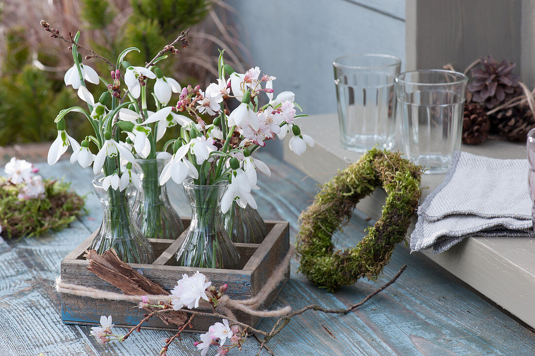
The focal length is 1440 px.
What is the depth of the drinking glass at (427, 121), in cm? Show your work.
Edge pixels: (431, 69), (431, 174)
Physical size ≈ 9.2 cm
Size in the image = 174 - 69 = 105 px
Depth = focal length * physical size / size in the image = 1440 * 9.2 / 105 = 126.2 cm
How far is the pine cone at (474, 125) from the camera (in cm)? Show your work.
Edge pixels: (475, 102), (472, 144)
Physical size ≈ 4.0 cm
Size in the image = sqrt((475 - 472)^2 + (144 - 102)^2) = 42 px
Depth = focal length * physical size / size in the image = 1440 * 4.0 / 42 = 137.1 cm
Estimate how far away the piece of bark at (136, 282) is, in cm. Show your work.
Edge pixels: (86, 250), (187, 319)
Physical size ≈ 9.6 cm
Size in the image = sqrt((187 - 86)^2 + (319 - 250)^2) = 122 px
Depth = focal length * physical size / size in the image = 1440 * 9.6 / 122 = 113.3 cm
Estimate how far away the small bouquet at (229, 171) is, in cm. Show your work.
Edge pixels: (285, 91), (176, 265)
Physical size ≈ 15.9 cm
Size in the image = sqrt((285 - 176)^2 + (265 - 91)^2) = 205 px
Depth = focal length * physical size / size in the image = 1440 * 15.9 / 205 = 111.7 cm
